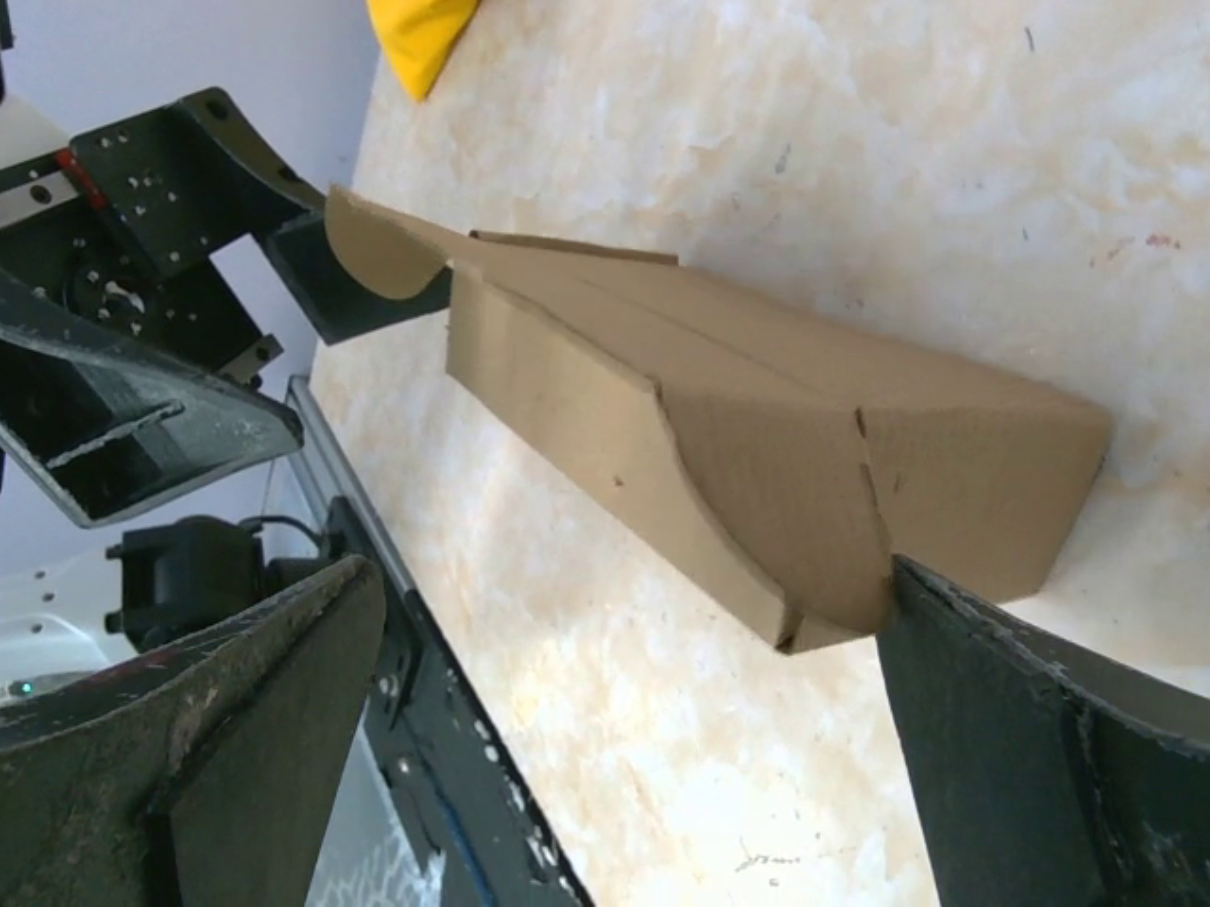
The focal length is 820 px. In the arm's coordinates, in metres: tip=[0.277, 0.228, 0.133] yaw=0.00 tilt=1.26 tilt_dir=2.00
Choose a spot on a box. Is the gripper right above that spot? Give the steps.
Box: pixel (796, 444)
Going straight down, the gripper lands at: (979, 584)
Gap right in the image ≈ 0.027 m, ignoring height (the point only appears left of the landing spot because of the viewpoint)
Gap up in the image ≈ 0.022 m
Image right, in the arm's axes = (cos(yaw), sin(yaw)) = (cos(0.00), sin(0.00)) = (1.000, 0.000)
Image up, in the arm's axes = (-sin(yaw), cos(yaw)) = (0.000, 1.000)
Move = gap right × image right + gap up × image up = 0.027 × (1.000, 0.000) + 0.022 × (0.000, 1.000) = (0.027, 0.022) m
Goal = tip + move = (0.277, 0.228) + (0.027, 0.022) = (0.304, 0.250) m
Distance to move = √(0.027² + 0.022²) = 0.035 m
Lined up (within 0.02 m)? 0.035 ≥ 0.02, so no
